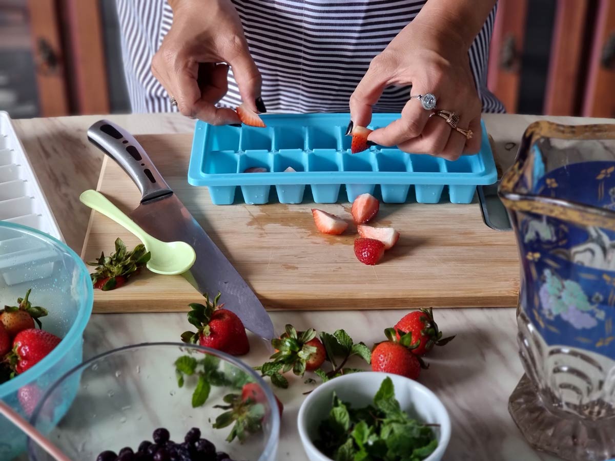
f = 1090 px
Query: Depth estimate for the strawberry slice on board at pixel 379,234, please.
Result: 34.7 inches
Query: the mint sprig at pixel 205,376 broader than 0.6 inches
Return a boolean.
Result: true
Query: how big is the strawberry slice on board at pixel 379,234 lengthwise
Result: 1.4 inches
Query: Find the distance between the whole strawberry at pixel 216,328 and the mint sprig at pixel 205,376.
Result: 2.5 inches
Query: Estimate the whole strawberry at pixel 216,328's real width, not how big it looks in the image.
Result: 1.2 inches
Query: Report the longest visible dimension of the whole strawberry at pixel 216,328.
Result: 2.0 inches
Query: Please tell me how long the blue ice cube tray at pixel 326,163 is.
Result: 10.6 inches
